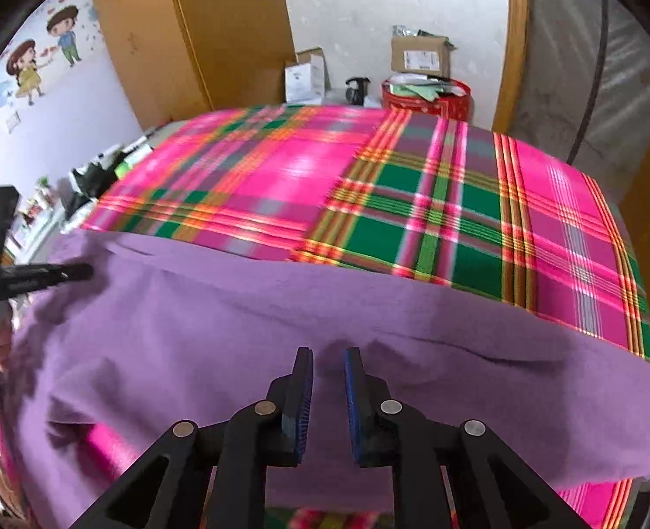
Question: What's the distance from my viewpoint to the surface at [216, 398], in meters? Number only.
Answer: 0.133

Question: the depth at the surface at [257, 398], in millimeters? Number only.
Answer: 131

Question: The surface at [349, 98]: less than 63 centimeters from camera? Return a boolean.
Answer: False

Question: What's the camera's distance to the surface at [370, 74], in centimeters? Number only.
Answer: 96.1

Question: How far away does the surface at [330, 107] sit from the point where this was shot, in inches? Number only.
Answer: 14.1

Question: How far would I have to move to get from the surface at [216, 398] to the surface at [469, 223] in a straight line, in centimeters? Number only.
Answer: 21.6

